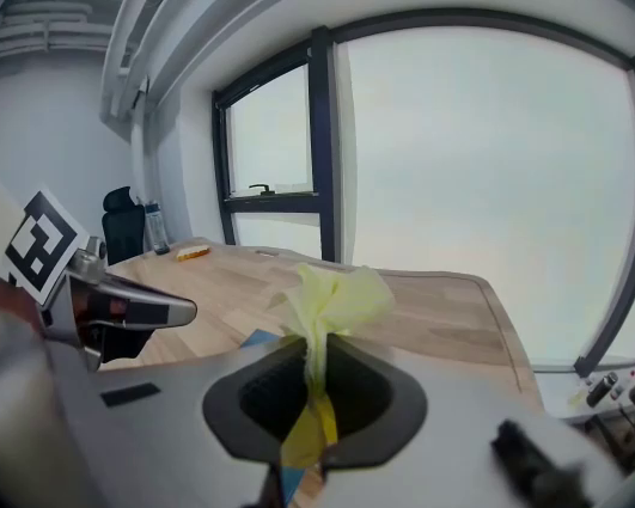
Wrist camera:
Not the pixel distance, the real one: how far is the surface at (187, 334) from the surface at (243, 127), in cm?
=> about 127.8 cm
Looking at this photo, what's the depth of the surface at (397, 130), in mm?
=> about 627 mm
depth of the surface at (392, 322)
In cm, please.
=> about 28.2 cm
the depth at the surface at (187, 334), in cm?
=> about 26.8 cm
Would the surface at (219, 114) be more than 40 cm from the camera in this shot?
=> yes
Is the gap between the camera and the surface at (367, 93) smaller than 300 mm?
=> no
